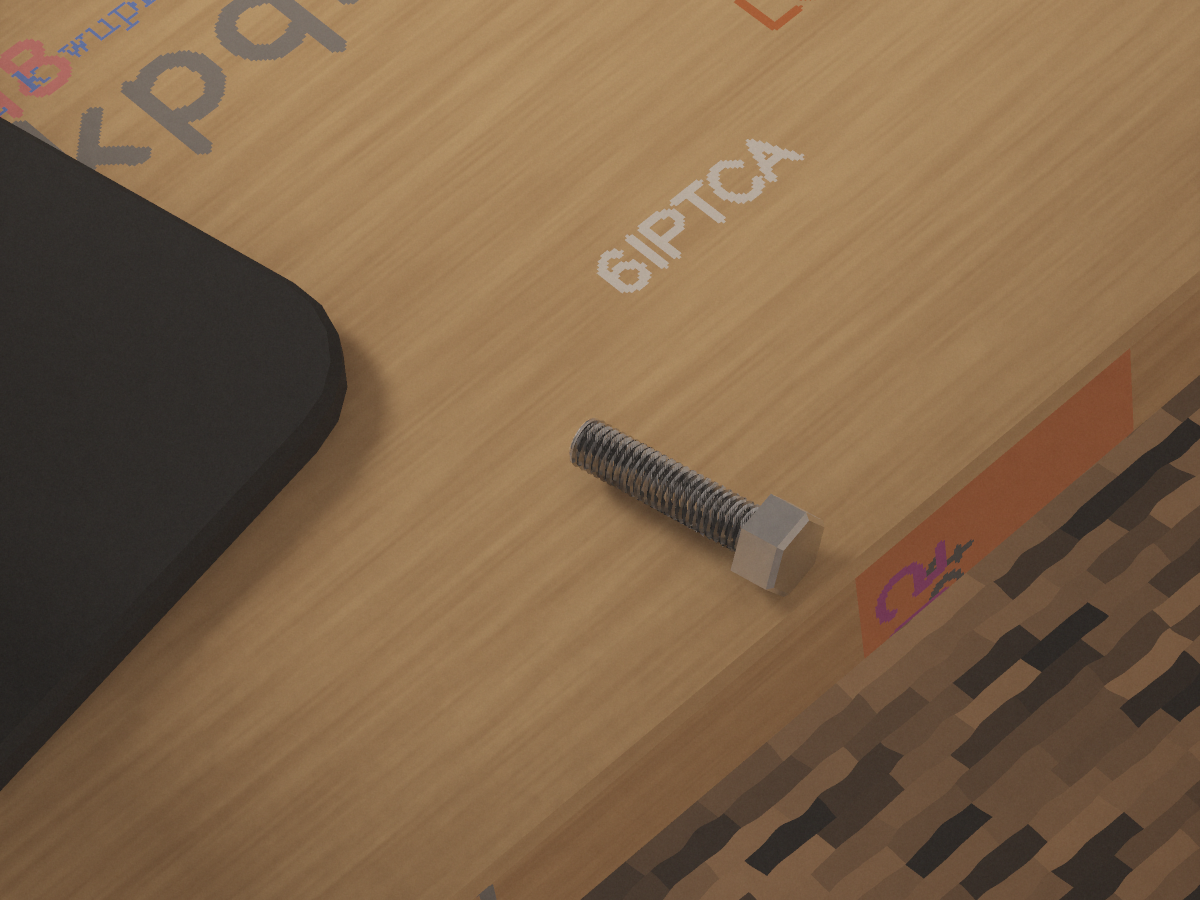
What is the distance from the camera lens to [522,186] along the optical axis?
103.4 cm

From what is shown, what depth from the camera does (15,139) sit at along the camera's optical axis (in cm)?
104.1

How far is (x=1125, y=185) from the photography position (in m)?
1.018

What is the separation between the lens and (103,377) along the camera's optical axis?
1.004 meters

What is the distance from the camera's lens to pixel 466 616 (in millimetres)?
975

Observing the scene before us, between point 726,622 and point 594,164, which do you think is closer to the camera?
point 726,622

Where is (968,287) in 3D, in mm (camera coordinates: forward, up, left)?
(1008, 30, -69)

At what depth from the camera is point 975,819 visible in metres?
2.020

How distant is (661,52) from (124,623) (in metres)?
0.166

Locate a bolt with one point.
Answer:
(705, 506)

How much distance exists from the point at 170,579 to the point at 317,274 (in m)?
0.079

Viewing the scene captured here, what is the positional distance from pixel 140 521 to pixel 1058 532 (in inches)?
44.93

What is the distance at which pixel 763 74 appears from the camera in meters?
1.044

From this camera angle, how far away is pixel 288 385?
3.276ft

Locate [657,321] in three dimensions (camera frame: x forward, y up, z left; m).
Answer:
(1.011, 0.024, -0.011)

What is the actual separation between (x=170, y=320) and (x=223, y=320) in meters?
0.010
